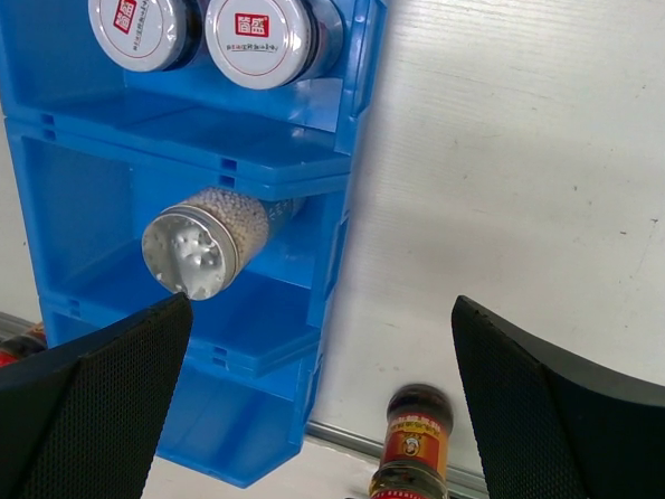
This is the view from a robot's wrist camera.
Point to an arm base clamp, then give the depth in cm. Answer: I can't see the arm base clamp here.
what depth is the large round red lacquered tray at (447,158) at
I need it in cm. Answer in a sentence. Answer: I'd need a view that shows the large round red lacquered tray, and this one doesn't.
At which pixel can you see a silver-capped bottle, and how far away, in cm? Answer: (193,253), 25.5 centimeters
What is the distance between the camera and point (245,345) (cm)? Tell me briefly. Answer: Roughly 34.7 centimeters from the viewpoint.
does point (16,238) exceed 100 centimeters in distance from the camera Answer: no
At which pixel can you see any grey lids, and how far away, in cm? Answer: (262,29), 24.7 centimeters
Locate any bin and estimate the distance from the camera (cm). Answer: (148,146), 28.5 centimeters
